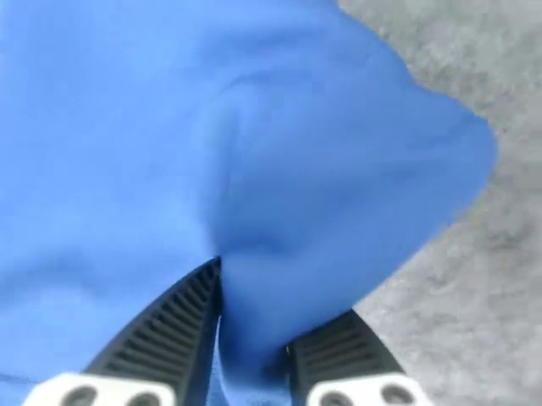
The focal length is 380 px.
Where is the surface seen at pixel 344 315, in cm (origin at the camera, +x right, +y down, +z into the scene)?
(1.8, 3.0, 10.2)

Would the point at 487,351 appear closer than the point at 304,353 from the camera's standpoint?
No

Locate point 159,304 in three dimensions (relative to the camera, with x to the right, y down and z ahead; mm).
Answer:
(-31, 27, 101)

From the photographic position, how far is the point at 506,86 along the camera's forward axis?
0.120 m

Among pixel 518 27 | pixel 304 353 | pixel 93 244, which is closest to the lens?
pixel 304 353

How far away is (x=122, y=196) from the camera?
0.439ft

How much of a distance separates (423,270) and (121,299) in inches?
4.32

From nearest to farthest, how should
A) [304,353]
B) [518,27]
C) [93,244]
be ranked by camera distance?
[304,353]
[518,27]
[93,244]

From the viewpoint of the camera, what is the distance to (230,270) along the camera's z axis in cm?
11.8

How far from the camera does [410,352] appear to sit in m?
0.146

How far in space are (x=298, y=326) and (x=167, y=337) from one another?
3.4cm

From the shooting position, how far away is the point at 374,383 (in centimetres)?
7.6

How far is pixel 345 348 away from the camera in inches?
3.54

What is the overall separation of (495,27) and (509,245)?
7.2cm

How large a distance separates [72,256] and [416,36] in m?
0.138

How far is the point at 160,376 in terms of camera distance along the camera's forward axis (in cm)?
8.0

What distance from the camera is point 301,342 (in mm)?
93

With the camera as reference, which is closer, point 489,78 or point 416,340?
point 489,78

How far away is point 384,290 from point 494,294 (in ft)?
0.127

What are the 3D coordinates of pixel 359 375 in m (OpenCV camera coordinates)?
(0.017, 0.037, 0.081)

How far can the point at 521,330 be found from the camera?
14.0cm

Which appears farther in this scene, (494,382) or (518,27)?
(494,382)

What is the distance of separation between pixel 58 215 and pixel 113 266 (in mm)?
26
